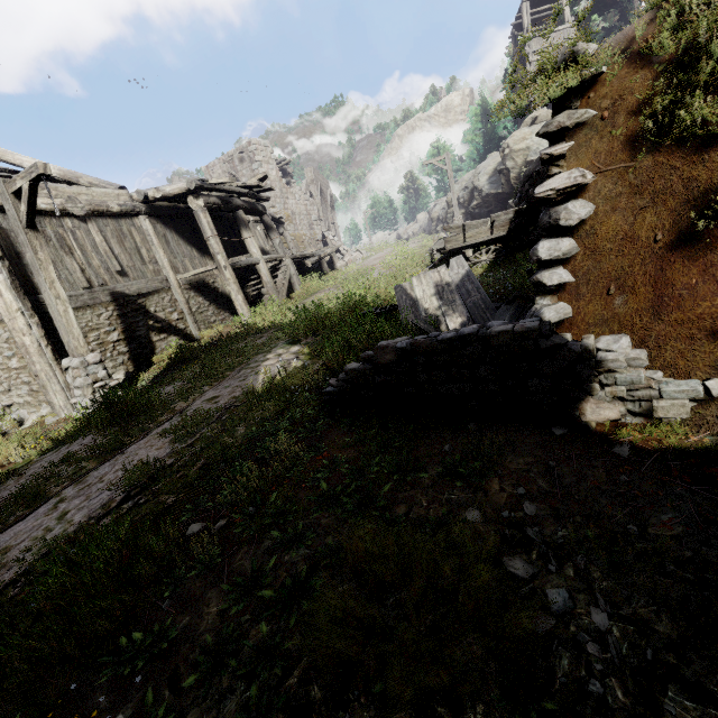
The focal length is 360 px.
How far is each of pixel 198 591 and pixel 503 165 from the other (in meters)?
25.9

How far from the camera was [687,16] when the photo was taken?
276cm

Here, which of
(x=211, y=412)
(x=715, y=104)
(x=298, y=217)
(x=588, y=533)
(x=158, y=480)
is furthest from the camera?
(x=298, y=217)

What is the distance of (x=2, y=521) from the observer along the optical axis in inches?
167

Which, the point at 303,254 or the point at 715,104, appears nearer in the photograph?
the point at 715,104

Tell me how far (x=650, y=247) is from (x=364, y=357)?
9.18 feet

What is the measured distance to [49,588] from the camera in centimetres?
255

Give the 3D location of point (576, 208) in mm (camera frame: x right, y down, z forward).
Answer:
(1848, -1285, 3057)

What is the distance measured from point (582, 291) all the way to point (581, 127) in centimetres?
136

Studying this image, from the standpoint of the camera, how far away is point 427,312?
20.4 ft

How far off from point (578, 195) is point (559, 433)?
6.78ft

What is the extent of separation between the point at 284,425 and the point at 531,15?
36.1m

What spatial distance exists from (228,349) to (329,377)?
14.6 ft

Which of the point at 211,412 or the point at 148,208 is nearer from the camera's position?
the point at 211,412

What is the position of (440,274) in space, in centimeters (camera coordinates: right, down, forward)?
(154, -160, 680)

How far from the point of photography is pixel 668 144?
9.03 ft

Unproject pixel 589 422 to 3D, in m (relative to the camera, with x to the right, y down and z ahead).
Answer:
(2.00, 0.55, 3.12)

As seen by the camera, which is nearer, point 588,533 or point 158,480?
point 588,533

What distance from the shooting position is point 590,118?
9.74 ft

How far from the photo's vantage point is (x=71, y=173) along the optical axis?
11.8 meters

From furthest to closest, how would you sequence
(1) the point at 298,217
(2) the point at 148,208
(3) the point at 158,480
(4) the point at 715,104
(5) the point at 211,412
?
(1) the point at 298,217 > (2) the point at 148,208 > (5) the point at 211,412 > (3) the point at 158,480 > (4) the point at 715,104

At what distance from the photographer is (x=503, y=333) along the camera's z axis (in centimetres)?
322

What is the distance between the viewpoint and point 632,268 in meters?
2.97
